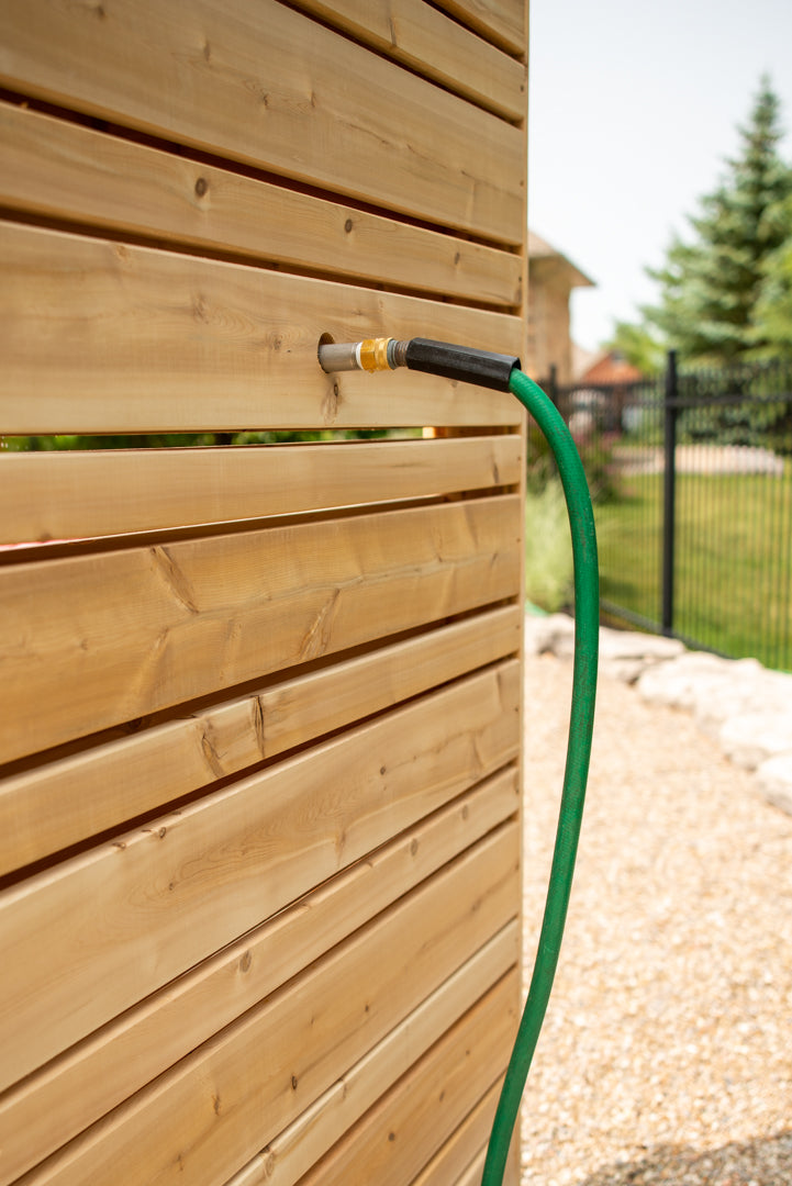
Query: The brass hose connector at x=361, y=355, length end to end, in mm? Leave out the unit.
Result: 82
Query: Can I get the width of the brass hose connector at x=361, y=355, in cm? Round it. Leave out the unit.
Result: 3
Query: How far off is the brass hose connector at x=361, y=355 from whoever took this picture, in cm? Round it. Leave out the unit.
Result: 120
